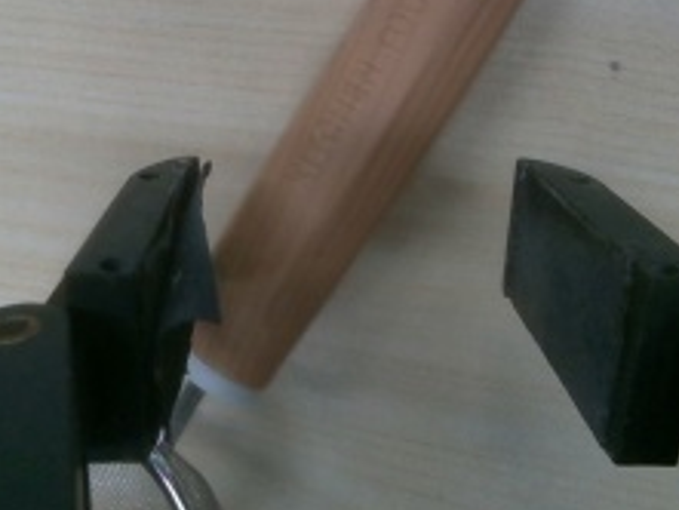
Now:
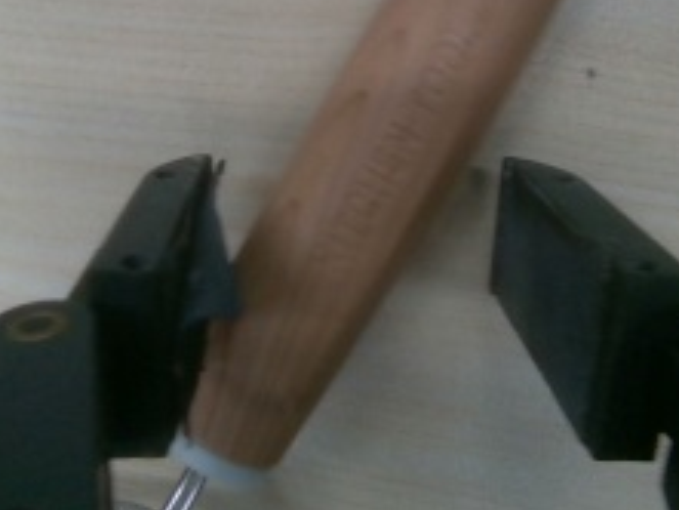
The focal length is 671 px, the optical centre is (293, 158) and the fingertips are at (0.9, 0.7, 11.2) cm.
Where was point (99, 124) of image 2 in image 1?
[167, 110]
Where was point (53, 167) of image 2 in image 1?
[123, 148]
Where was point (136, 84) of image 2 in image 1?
[198, 74]
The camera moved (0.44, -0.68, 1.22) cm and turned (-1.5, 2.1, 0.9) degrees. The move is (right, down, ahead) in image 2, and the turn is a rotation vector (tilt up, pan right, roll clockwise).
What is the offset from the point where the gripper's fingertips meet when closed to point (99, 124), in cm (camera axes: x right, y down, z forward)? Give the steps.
In image 1: (167, 110)
Lens distortion: small
Corrected for the turn = (167, 110) rotated by (1.5, -2.1, -0.9) degrees = (140, 94)
Shift in x = 140 - 99 = 41 px
Pixels from centre = 140 - 293 = -153 px
Depth = (focal length * move right - pixels from centre * move ahead) / shift = (671 * 0.44 - (-153) * 1.22) / 41 = (295.24 - (-186.66)) / 41 = 481.9 / 41 = 11.8 cm
Right of the camera = (x - centre x) * depth / focal length = (99 - 293) * 11.8 / 671 = -3.4 cm
Down from the camera = (y - centre y) * depth / focal length = (124 - 158) * 11.8 / 671 = -0.6 cm
From the fingertips = (right, down, depth) - fingertips = (-3.4, -0.6, 11.8) - (0.9, 0.7, 11.2) = (-4.3, -1.3, 0.6) cm
Between the fingers? maybe
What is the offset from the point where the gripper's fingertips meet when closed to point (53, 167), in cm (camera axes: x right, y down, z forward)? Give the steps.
In image 1: (123, 148)
Lens distortion: small
Corrected for the turn = (123, 148) rotated by (1.5, -2.1, -0.9) degrees = (96, 133)
Shift in x = 96 - 53 = 43 px
Pixels from centre = 96 - 293 = -197 px
Depth = (focal length * move right - pixels from centre * move ahead) / shift = (671 * 0.44 - (-197) * 1.22) / 43 = (295.24 - (-240.34)) / 43 = 535.58 / 43 = 12.5 cm
Right of the camera = (x - centre x) * depth / focal length = (53 - 293) * 12.5 / 671 = -4.5 cm
Down from the camera = (y - centre y) * depth / focal length = (167 - 158) * 12.5 / 671 = 0.2 cm
From the fingertips = (right, down, depth) - fingertips = (-4.5, 0.2, 12.5) - (0.9, 0.7, 11.2) = (-5.4, -0.5, 1.3) cm
Between the fingers? no
